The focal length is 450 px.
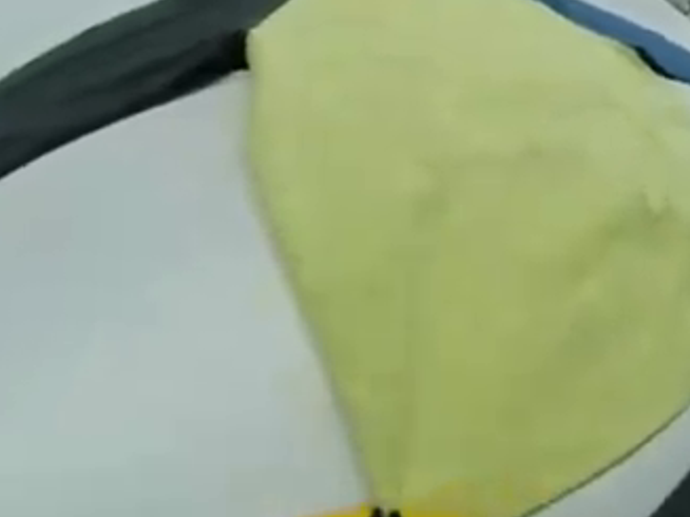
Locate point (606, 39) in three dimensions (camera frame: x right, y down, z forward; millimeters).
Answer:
(242, -223, 338)

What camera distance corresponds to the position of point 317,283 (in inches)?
6.29

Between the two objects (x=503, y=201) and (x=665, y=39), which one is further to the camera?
(x=665, y=39)

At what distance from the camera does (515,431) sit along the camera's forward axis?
13.6cm

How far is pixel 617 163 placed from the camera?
225 mm

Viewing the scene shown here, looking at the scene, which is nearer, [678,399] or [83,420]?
[83,420]

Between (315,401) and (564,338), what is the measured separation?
0.323 ft

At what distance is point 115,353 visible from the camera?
0.138 meters

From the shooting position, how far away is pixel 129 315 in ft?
0.481

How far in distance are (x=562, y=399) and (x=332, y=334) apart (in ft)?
0.289

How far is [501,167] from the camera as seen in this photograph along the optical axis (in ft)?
0.665

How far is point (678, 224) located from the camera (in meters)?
0.206

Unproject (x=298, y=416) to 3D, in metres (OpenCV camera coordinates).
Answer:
(-0.015, 0.050, 0.135)

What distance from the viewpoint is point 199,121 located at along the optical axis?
0.665ft

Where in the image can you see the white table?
(3, 461)

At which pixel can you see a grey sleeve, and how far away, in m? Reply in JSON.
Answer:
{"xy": [24, 123], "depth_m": 0.195}

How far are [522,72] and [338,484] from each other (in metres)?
0.263

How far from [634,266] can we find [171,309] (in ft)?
0.671

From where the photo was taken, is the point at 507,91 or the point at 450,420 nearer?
the point at 450,420
